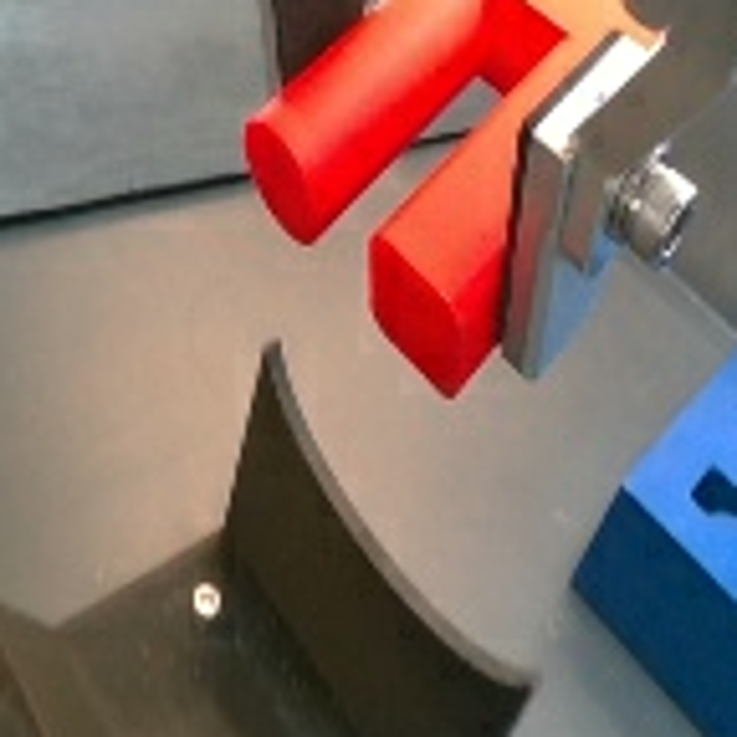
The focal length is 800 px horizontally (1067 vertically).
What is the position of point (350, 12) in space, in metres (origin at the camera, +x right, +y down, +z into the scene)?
(-0.003, -0.053, 0.157)

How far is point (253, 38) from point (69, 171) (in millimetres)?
140

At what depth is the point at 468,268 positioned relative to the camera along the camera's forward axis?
0.421 ft

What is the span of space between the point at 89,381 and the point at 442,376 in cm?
24.4

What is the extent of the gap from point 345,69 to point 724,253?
19.48 inches

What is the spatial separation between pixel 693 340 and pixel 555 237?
467 mm

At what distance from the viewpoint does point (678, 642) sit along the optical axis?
332mm

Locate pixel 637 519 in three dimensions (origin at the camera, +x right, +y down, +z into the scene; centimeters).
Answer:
(11.3, 4.7, 33.3)

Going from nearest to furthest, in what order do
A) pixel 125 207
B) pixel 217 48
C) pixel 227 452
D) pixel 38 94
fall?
pixel 227 452 → pixel 38 94 → pixel 125 207 → pixel 217 48

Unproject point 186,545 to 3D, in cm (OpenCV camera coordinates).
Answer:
(-6.9, 5.0, 30.7)

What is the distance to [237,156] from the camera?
0.469 metres

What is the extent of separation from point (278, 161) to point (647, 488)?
24.2cm

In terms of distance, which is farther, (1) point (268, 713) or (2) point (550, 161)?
(1) point (268, 713)

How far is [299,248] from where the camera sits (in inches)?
17.86

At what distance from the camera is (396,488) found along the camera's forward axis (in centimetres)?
36.3

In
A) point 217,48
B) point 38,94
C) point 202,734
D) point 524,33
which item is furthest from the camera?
point 217,48

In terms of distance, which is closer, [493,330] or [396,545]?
[493,330]

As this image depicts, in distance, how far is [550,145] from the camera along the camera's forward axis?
0.351 feet

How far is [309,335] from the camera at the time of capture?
16.12 inches

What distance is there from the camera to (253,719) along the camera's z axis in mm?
264

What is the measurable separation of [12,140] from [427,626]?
0.889 ft

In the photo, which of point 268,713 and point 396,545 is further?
point 396,545

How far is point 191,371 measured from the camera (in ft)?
1.198
